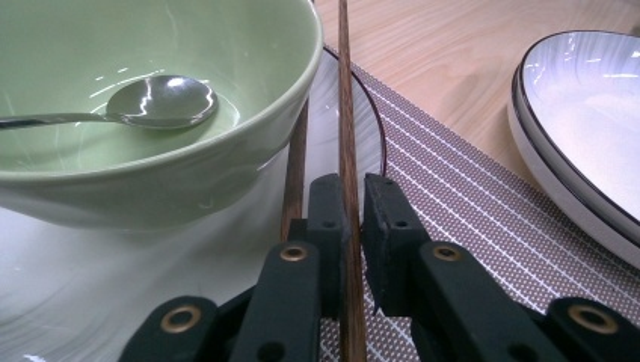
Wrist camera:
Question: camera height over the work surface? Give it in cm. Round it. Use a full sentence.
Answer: The camera is 13 centimeters above the work surface.

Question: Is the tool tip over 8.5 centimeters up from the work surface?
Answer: no

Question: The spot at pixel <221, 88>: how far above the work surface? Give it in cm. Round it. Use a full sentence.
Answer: Relative to the work surface, the height of the spot at pixel <221, 88> is 2 centimeters.

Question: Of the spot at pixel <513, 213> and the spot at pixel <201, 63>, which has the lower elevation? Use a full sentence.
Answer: Of the spot at pixel <513, 213> and the spot at pixel <201, 63>, the spot at pixel <513, 213> is lower.

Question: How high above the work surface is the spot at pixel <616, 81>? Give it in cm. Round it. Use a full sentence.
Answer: The spot at pixel <616, 81> is 2 centimeters above the work surface.

